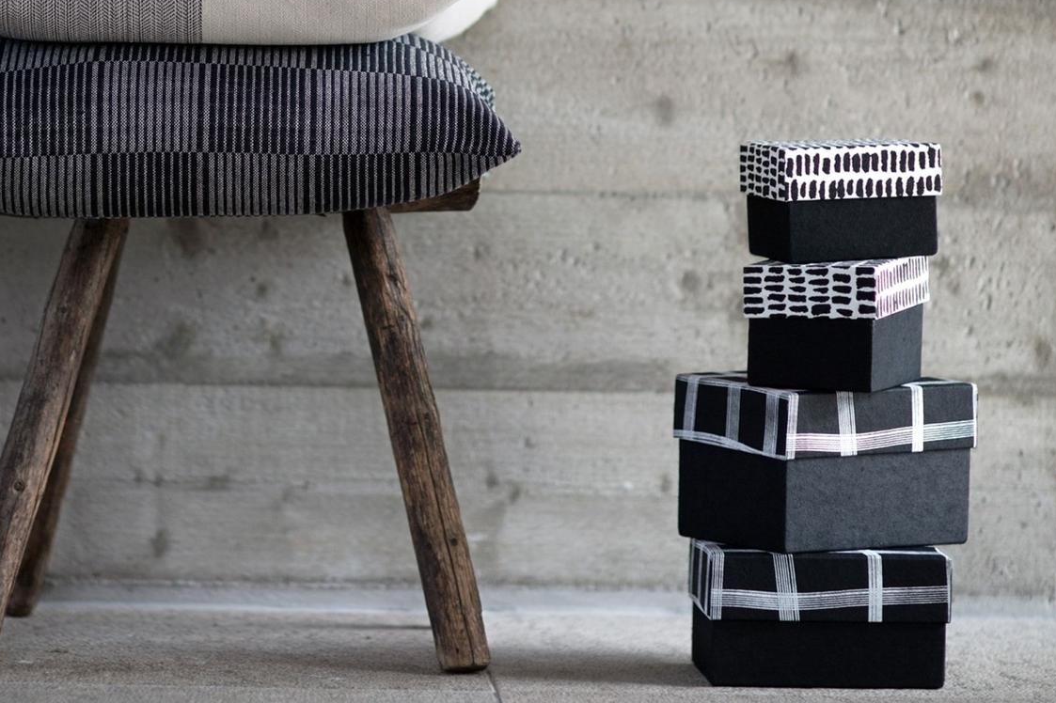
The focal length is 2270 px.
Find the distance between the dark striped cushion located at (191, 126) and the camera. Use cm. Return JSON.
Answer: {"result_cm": 153}
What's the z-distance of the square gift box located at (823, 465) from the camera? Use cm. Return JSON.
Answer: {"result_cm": 159}
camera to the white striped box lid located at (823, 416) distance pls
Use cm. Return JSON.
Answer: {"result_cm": 160}
